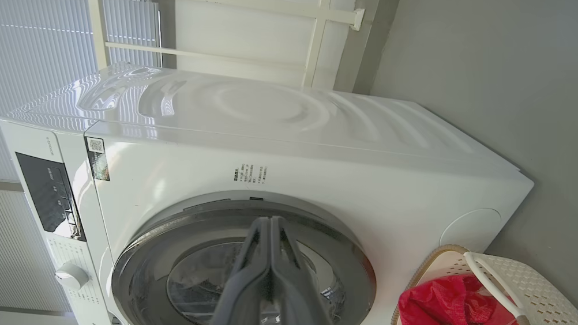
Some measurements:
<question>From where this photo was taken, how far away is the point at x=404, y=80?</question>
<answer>36.8 inches</answer>
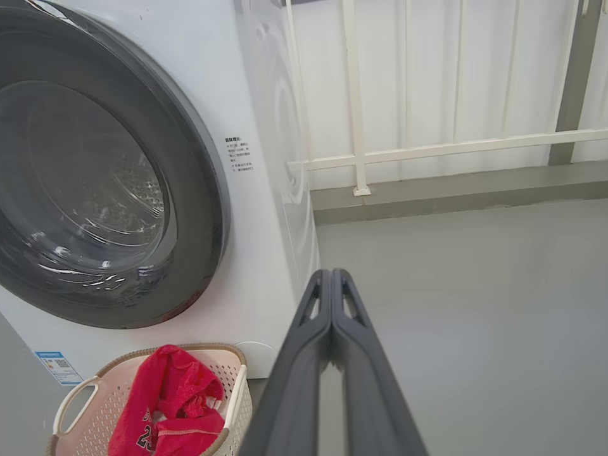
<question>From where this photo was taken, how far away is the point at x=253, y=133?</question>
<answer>16.2 inches</answer>
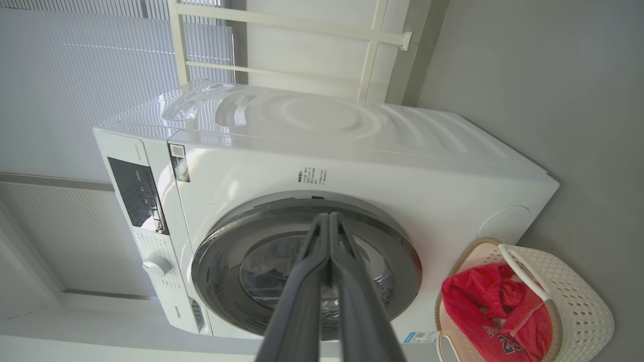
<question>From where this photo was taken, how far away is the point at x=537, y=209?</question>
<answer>17.0 inches</answer>
